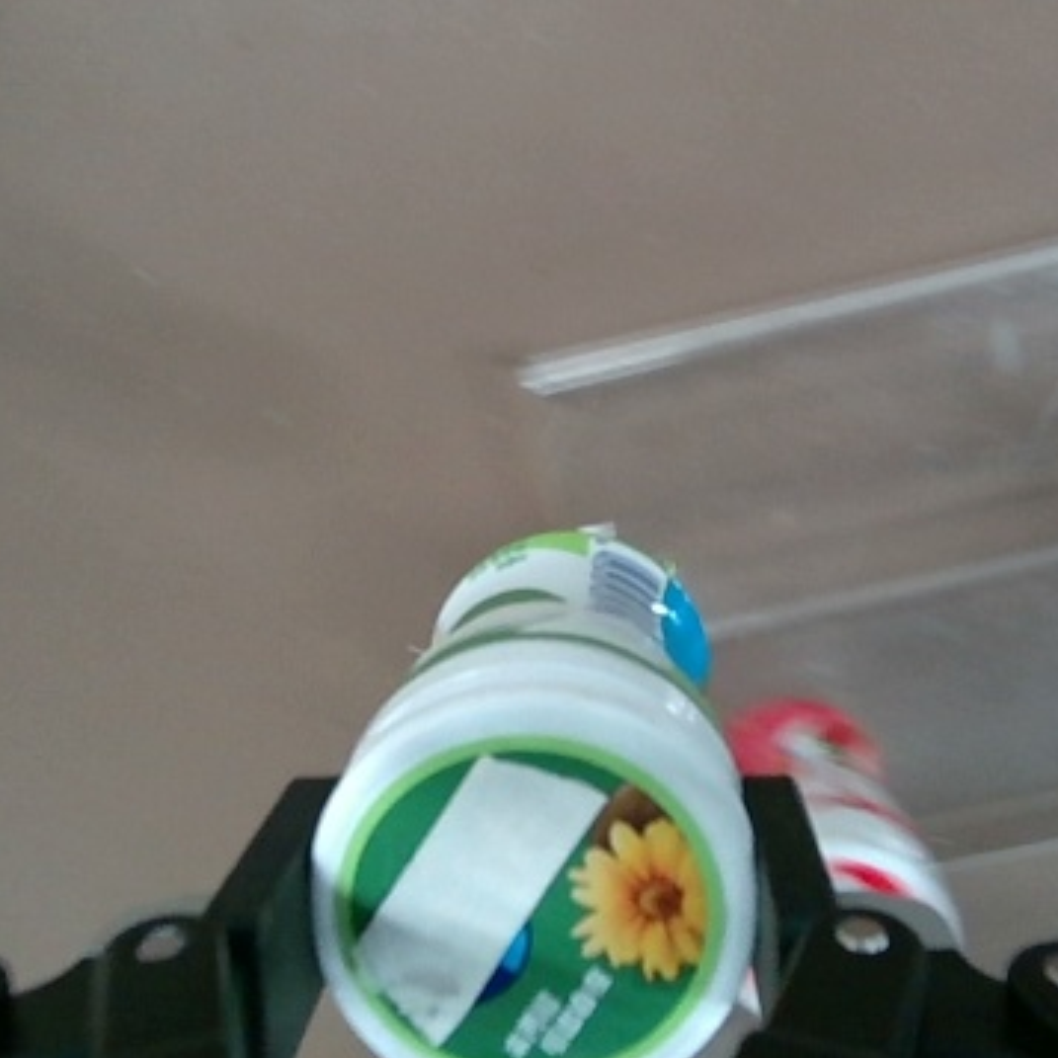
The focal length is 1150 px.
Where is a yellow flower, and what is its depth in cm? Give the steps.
Position in the image: (641, 884)
Edge pixels: (580, 903), (705, 897)
Span in the image = sqrt((705 - 580)**2 + (903 - 897)**2) = 125 px
Real span ~ 1.5 cm
Depth = focal length * real span / span in the image = 1150 * 1.5 / 125 = 13.8 cm
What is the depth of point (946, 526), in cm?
42.9
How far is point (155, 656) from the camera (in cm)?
44.7
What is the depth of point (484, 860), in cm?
13.5
